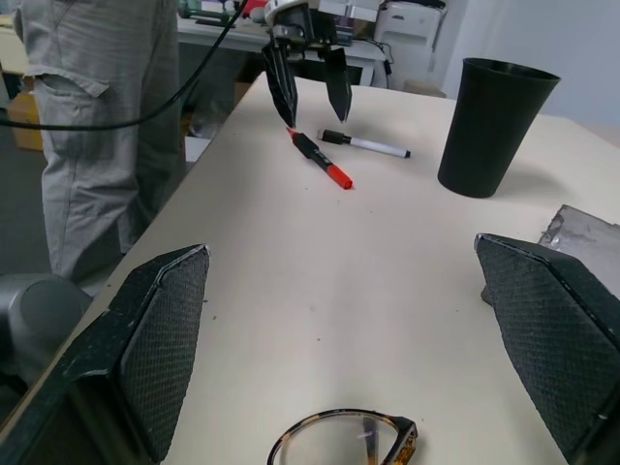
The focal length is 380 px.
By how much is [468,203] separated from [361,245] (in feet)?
0.46

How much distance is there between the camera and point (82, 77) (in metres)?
0.70

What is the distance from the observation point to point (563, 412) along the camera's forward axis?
68 millimetres

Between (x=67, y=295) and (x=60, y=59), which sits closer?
(x=67, y=295)

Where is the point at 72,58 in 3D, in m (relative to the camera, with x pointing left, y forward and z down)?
(0.418, 0.680, -0.314)

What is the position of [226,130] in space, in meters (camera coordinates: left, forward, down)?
(0.091, 0.439, -0.119)

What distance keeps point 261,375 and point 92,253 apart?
849 millimetres

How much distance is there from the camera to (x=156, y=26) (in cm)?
80.6

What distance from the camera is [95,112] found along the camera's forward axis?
0.74 meters

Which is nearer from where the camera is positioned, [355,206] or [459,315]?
[459,315]

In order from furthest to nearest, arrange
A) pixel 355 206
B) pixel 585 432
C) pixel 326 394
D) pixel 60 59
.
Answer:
pixel 60 59 → pixel 355 206 → pixel 326 394 → pixel 585 432

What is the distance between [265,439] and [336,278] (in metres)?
0.11

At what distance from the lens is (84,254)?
87.1 centimetres

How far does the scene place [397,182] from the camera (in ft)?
1.25

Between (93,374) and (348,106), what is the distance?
1.333ft

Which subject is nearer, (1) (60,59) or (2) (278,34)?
(2) (278,34)

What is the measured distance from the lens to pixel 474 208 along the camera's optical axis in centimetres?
35.4

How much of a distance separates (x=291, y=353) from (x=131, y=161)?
78.7 centimetres

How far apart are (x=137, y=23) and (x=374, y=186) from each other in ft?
2.09

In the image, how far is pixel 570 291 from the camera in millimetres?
67

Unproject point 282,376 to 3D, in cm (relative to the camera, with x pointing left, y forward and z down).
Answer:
(1.1, 18.5, 6.9)

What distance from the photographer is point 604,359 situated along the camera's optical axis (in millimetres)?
61

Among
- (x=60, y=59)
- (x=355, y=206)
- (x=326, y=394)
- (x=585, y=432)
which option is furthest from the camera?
(x=60, y=59)
